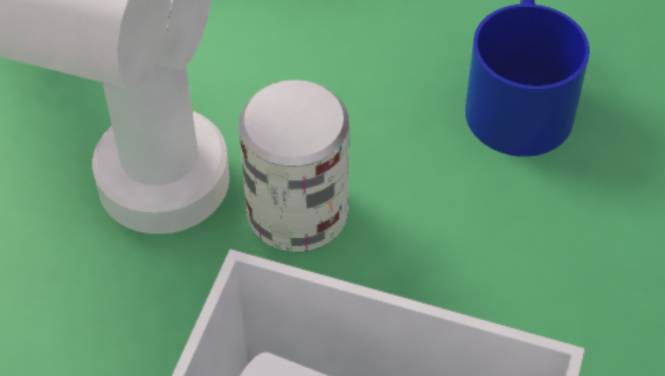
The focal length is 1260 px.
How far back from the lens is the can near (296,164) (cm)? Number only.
82.1
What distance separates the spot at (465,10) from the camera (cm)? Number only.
105.0
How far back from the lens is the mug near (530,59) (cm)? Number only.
99.0
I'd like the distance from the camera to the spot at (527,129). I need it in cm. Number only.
93.2
